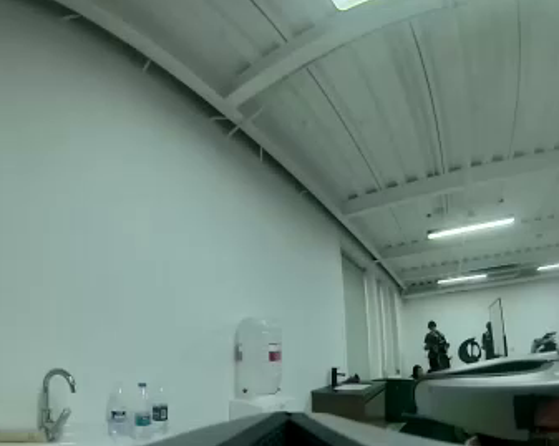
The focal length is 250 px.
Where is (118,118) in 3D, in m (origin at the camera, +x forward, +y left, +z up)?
(1.219, 0.838, 0.591)

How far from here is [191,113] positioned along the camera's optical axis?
169.8 cm

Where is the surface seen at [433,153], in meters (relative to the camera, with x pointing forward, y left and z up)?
(2.334, -1.523, 0.762)

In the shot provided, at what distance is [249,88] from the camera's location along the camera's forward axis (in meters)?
1.65

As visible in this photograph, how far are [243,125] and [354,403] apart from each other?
2304 millimetres

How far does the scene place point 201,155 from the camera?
1.65 m

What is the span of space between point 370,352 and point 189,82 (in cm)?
426.9

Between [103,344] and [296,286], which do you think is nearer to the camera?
[103,344]

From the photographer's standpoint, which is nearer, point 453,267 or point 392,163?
point 392,163

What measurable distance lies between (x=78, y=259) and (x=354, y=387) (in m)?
2.28

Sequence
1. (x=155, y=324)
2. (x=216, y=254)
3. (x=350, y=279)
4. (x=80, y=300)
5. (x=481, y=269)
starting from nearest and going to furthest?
(x=80, y=300) → (x=155, y=324) → (x=216, y=254) → (x=350, y=279) → (x=481, y=269)

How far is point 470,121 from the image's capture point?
1935 millimetres

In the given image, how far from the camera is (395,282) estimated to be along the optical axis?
4.83 metres

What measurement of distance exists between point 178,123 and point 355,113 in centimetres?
136.7

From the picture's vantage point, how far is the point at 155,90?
4.872 ft

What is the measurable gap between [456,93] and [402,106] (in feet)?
1.51

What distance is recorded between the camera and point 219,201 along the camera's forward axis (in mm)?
1658

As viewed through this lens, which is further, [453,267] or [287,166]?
[453,267]

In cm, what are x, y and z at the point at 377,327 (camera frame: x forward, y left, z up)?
(385.5, -170.6, -174.3)

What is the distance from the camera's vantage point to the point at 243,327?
133.3cm

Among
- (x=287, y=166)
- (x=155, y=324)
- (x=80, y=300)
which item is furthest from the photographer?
(x=287, y=166)

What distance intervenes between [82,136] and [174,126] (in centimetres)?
60.0

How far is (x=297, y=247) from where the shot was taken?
2.31m
